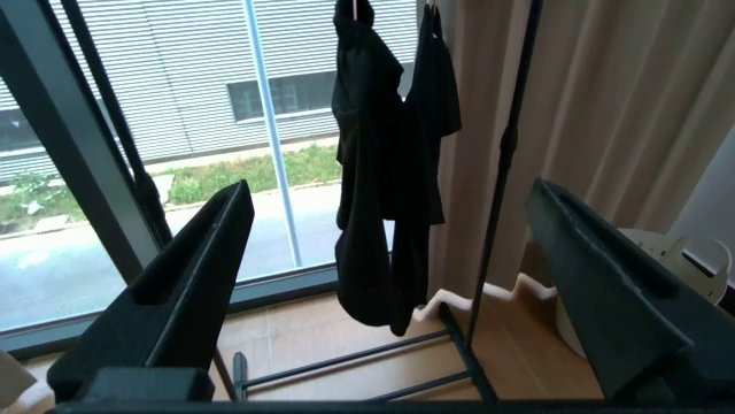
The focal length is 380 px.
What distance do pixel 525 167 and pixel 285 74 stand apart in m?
0.774

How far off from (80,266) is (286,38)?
1006mm

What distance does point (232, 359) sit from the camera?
4.403 feet

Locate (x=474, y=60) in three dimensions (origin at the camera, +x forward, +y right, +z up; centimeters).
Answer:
(91.8, 27.0, 35.7)

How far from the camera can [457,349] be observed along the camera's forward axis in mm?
1329

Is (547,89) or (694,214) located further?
(694,214)

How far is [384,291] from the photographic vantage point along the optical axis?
2.168ft

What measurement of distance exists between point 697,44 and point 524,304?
0.985 meters

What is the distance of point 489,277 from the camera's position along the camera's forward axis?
147.7cm

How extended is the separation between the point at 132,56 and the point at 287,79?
1.333 feet

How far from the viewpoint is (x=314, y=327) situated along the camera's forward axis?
4.727ft

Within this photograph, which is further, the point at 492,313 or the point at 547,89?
the point at 492,313

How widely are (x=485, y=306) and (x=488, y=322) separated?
0.249ft

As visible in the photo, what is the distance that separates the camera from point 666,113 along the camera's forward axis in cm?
112.1

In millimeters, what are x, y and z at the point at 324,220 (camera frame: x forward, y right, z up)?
(1467, -155, -54)

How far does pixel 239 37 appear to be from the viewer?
1012mm

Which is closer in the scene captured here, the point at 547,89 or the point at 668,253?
the point at 547,89

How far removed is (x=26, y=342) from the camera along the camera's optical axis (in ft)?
4.227

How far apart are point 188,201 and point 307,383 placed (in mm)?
734

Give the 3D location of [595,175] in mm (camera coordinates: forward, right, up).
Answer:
(1167, 722, 96)

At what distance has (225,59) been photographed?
3.397ft
